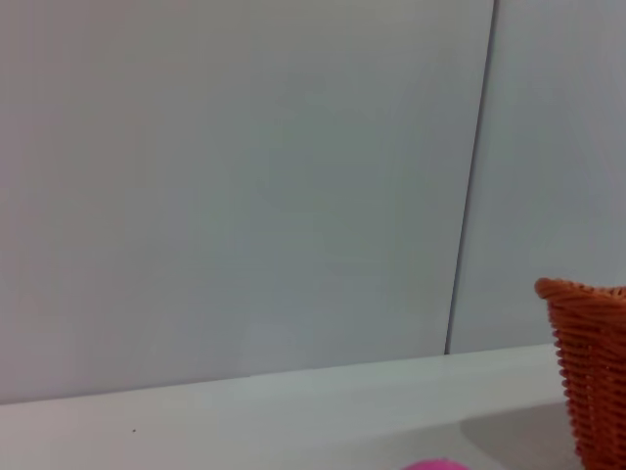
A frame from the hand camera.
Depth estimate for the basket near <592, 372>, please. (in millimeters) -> 456 millimeters
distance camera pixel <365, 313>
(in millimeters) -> 669 millimeters
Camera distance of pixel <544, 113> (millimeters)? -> 681 millimeters
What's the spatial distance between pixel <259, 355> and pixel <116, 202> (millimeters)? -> 219 millimeters
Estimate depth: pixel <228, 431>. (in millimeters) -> 530 millimeters
